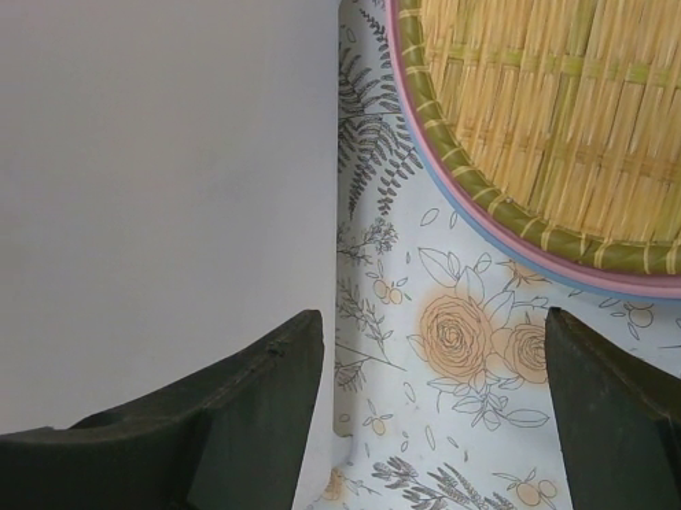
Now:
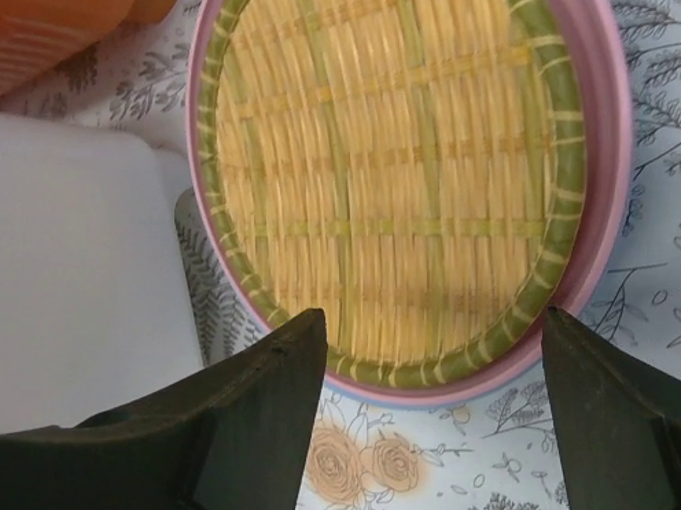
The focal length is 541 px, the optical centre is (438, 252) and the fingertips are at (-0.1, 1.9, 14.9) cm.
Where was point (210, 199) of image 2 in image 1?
out of view
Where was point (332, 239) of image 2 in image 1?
[552, 77]
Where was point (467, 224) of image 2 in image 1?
out of view
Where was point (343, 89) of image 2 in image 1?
out of view
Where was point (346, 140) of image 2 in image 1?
out of view
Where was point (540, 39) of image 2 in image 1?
out of view
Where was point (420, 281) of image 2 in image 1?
[668, 148]
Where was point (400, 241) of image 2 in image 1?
[652, 94]
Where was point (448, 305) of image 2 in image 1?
out of view
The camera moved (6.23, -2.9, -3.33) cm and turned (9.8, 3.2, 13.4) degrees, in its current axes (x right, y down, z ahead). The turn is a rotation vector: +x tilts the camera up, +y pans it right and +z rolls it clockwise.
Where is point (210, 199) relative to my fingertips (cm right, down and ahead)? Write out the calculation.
In image 1: out of view, so can't triangulate
Depth by eye: about 24.8 cm
Right of the camera = (x - centre x) * depth / focal length = (210 - 438) * 24.8 / 541 = -10.5 cm
Down from the camera = (y - centre y) * depth / focal length = (199 - 252) * 24.8 / 541 = -2.4 cm
Offset = (right, down, depth) - fingertips = (-10.5, -2.4, 24.8) - (-0.1, 1.9, 14.9) = (-10.4, -4.3, 9.9) cm
Would the fingertips close on that exact spot? no
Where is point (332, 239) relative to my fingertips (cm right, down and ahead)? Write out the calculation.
In image 1: (552, 77)
Lens distortion: small
Corrected for the turn = (552, 77) rotated by (-9.8, -3.2, -13.4) degrees = (486, 158)
Parallax in x = 486 - 332 = 154 px
Pixels from centre = 486 - 438 = 48 px
Depth = (focal length * move right - pixels from centre * move ahead) / parallax = (541 * 6.23 - 48 * (-3.33)) / 154 = (3370.43 - (-159.84)) / 154 = 3530.27 / 154 = 22.9 cm
Right of the camera = (x - centre x) * depth / focal length = (332 - 438) * 22.9 / 541 = -4.5 cm
Down from the camera = (y - centre y) * depth / focal length = (239 - 252) * 22.9 / 541 = -0.6 cm
Offset = (right, down, depth) - fingertips = (-4.5, -0.6, 22.9) - (-0.1, 1.9, 14.9) = (-4.4, -2.5, 8.0) cm
Would the fingertips close on that exact spot? no
